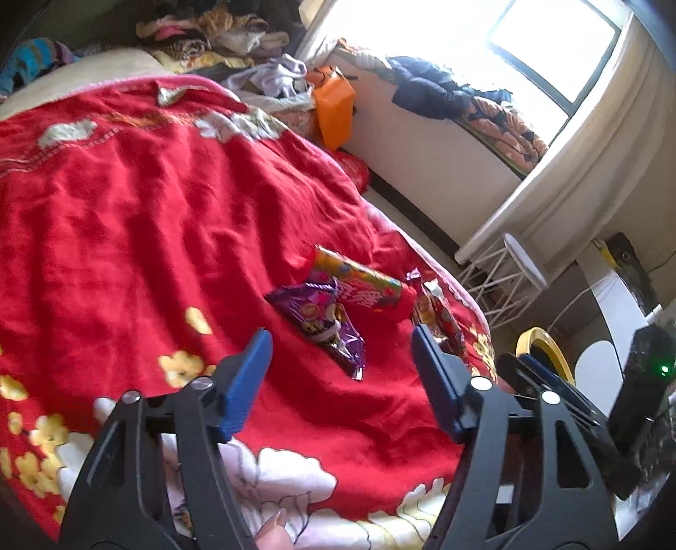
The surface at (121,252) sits 13.0cm from the camera.
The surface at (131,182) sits 16.9cm from the camera.
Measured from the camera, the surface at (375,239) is 27.6cm away.
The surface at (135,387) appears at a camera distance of 8.6cm.
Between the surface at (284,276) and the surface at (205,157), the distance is 17.1cm.
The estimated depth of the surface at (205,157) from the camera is 23.7cm.
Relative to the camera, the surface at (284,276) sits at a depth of 19.1cm.
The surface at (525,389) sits 12.6cm from the camera.
